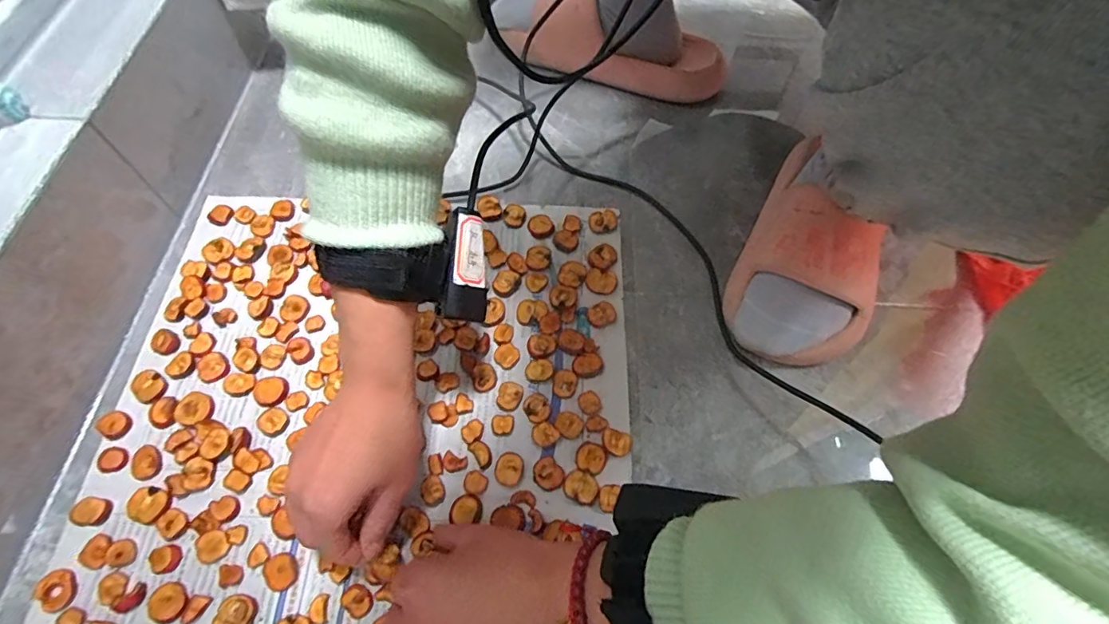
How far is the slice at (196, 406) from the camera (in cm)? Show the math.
Edge pixels: (174, 408), (214, 408)
Real span ≈ 3.0 cm
Apparent span = 214 − 174 = 40 px
Focal length ≈ 510 px
Depth = focal length × real span / apparent span = 510 × 3.0 / 40 = 38.2 cm
